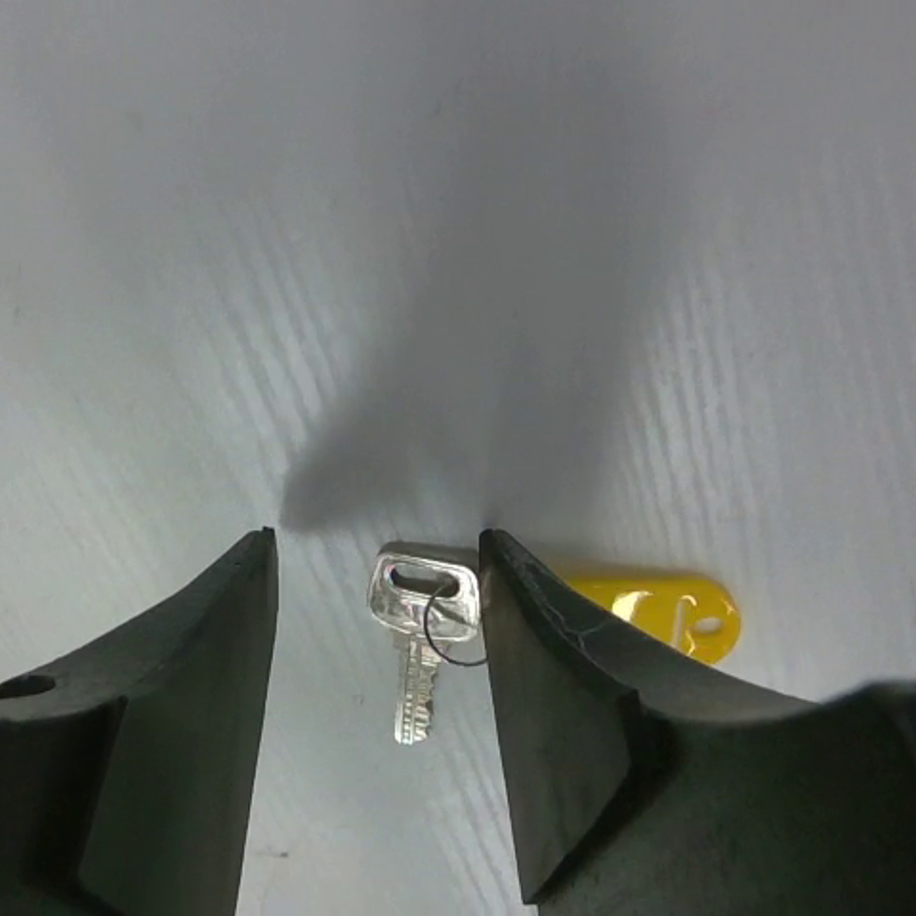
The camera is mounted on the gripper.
The yellow tag located at <659, 615> is located 57 millimeters from the end effector's fingertips.
Relative to the camera, the small silver key located at <416, 640> sits at a depth of 166 millimeters.
